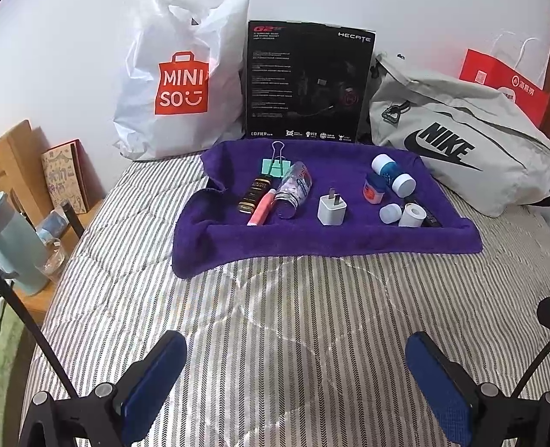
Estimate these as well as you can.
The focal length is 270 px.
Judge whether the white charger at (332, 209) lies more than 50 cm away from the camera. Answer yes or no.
no

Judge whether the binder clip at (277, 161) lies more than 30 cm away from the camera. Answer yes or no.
yes

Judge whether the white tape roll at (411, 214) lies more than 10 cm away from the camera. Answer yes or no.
yes

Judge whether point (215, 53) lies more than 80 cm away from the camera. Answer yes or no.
no

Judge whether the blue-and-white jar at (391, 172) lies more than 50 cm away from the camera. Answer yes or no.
no

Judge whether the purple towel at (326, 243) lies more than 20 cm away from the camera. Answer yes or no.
yes

